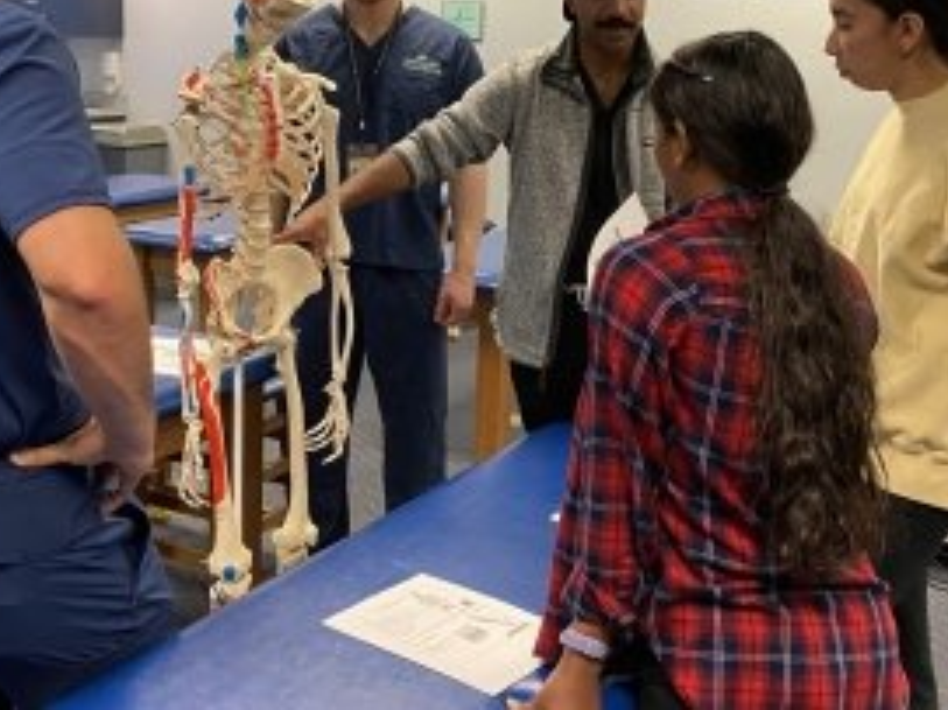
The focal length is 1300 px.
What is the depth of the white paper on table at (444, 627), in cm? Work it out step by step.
Edge pixels: (365, 597), (536, 668)
True span: about 22.6 cm
Apparent span = sqrt((536 - 365)^2 + (668 - 597)^2) = 185 px
Depth = focal length * true span / apparent span = 1300 * 22.6 / 185 = 158.8 cm
